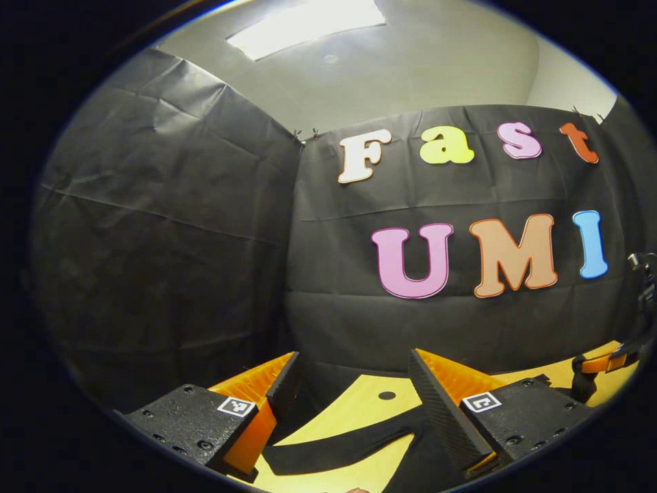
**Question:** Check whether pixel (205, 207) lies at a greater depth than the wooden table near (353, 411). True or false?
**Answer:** true

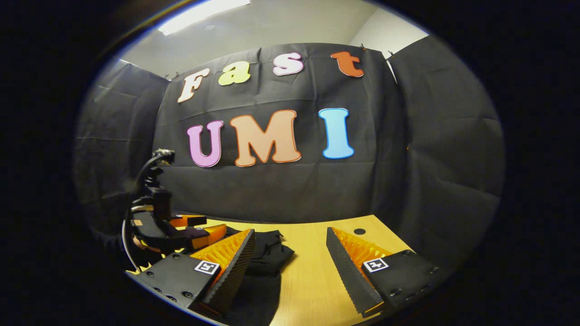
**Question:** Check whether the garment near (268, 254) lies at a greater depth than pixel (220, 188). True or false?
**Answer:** false

